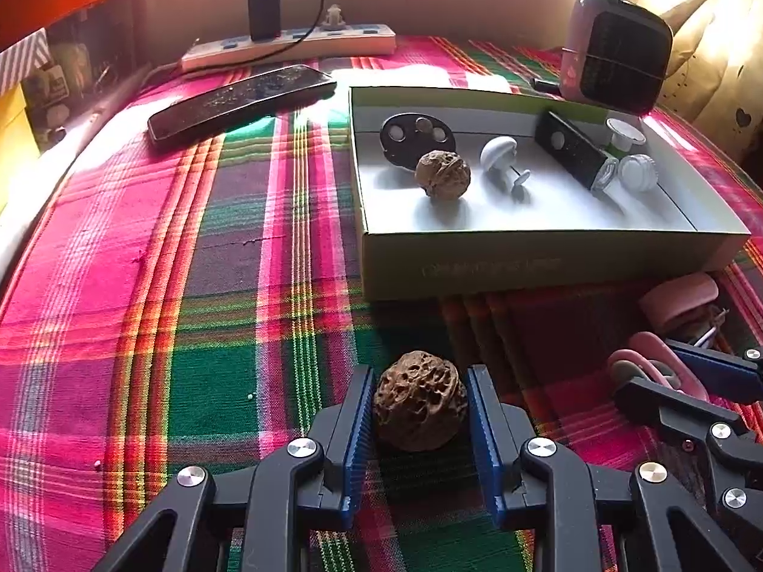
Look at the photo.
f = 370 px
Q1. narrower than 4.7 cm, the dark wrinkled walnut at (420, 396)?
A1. yes

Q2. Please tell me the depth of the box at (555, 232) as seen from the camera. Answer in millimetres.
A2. 135

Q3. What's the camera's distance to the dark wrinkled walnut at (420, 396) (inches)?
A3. 4.0

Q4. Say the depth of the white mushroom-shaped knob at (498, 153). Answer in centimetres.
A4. 20.3

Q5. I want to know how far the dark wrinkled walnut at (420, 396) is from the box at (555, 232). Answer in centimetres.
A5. 8.0

